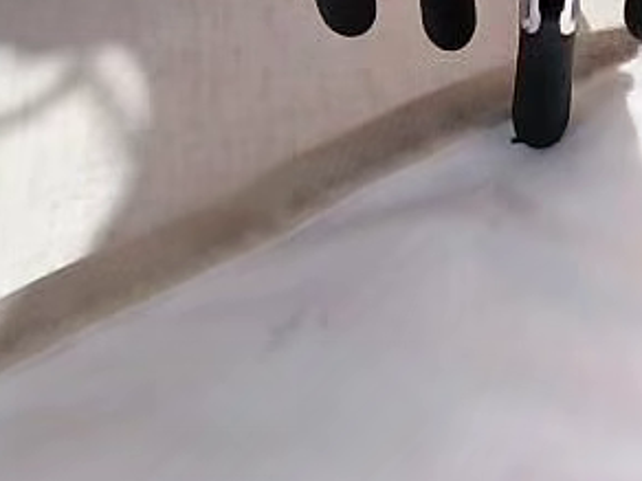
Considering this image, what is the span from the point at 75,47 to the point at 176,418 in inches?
5.45

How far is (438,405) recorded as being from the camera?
14.4 cm

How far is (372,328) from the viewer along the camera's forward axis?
15.4 cm

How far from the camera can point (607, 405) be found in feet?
0.456

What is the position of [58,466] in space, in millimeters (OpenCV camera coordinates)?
(-50, 44, 151)

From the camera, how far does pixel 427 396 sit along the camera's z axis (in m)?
0.145

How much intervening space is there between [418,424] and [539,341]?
0.105ft

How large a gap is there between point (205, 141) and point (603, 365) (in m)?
0.133

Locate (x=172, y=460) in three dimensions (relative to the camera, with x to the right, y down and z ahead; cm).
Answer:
(-2.8, 4.3, 14.8)

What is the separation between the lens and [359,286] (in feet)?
0.521

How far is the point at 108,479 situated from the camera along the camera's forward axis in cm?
14.8

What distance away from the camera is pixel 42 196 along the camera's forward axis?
0.699 feet

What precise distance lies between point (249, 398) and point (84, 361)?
0.037 m

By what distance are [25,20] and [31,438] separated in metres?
0.147

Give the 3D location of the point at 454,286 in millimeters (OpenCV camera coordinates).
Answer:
(30, 11, 156)

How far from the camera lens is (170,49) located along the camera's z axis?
0.233 m

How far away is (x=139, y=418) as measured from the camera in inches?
6.04
